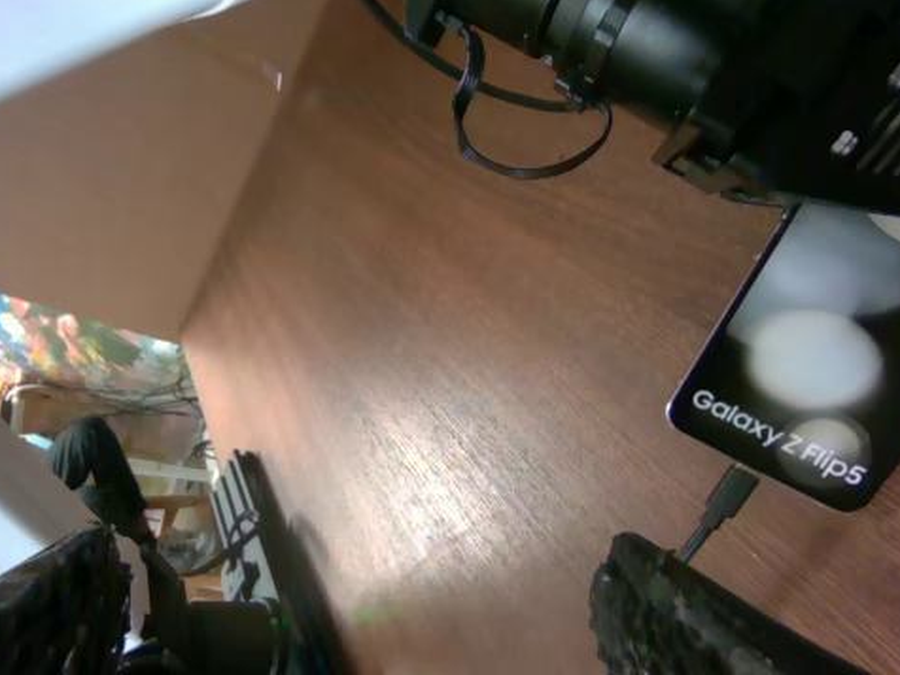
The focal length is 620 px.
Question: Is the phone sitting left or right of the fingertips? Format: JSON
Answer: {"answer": "right"}

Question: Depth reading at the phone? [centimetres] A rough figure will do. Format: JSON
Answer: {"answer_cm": 21}

